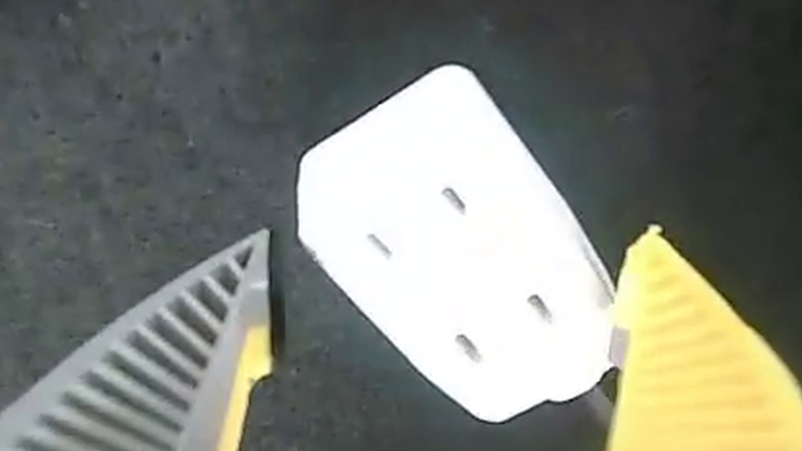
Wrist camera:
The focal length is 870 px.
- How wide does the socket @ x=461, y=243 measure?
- 30 mm.
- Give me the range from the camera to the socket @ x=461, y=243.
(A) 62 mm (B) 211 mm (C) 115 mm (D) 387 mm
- (C)
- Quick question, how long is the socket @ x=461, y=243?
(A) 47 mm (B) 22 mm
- (A)
